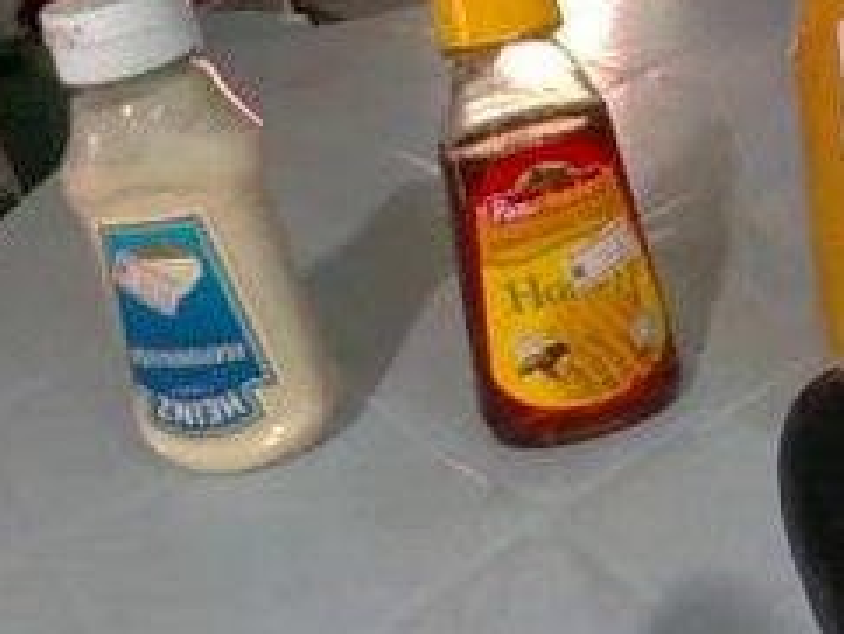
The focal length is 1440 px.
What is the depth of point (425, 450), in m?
0.416
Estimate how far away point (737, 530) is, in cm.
34.2
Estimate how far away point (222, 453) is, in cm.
42.6
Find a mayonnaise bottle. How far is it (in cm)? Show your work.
Location: (166, 148)
Edges: (97, 251), (267, 197)
Size in the image = sqrt((267 - 97)^2 + (251 - 197)^2) = 178 px
Actual size ≈ 5.0 cm
Distance from the camera = focal length * actual size / size in the image = 1440 * 5.0 / 178 = 40.4 cm
